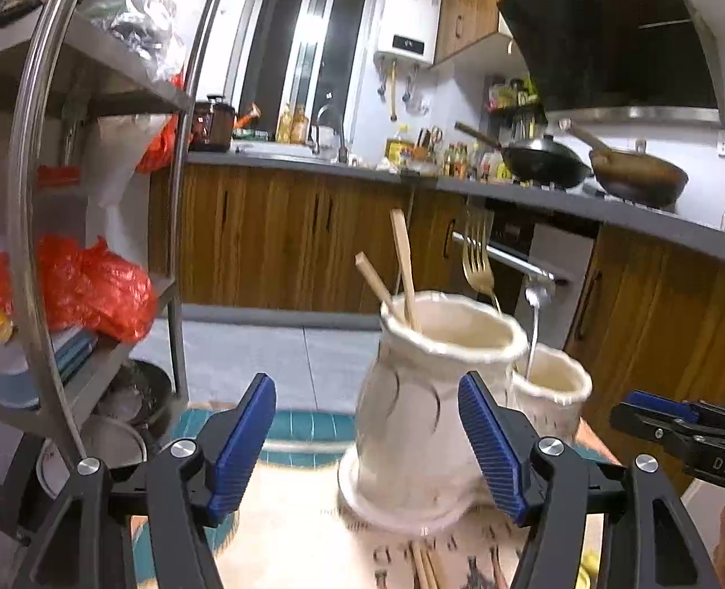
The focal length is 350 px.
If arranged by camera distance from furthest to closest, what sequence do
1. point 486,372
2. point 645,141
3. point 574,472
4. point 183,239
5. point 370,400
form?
point 183,239 → point 645,141 → point 370,400 → point 486,372 → point 574,472

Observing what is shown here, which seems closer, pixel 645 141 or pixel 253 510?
pixel 253 510

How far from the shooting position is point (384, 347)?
0.182m

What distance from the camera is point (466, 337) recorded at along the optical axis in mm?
217

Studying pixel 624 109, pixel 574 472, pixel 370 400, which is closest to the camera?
pixel 574 472

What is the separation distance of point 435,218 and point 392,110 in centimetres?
100.2

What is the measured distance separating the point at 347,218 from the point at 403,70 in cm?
110.5

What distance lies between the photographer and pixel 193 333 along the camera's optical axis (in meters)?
1.421

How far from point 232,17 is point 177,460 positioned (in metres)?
2.186

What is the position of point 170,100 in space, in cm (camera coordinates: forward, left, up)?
(51.0, 36.3, 36.6)

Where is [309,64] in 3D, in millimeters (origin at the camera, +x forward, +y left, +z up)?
(1828, 335, 1448)

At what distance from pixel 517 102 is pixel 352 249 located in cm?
110.9

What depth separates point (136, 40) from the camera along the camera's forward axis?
11.72 inches

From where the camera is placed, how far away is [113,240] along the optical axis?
3.225 ft

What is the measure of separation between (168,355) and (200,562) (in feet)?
4.614

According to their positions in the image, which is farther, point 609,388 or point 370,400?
point 609,388

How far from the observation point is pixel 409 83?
183.7 centimetres

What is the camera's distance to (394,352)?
173 mm

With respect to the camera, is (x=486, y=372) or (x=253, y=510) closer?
(x=486, y=372)

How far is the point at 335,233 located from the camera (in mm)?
1541

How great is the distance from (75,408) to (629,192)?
1.179m

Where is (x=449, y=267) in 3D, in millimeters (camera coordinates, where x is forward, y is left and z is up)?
(1194, -305, 96)

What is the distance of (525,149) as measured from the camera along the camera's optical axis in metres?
1.011
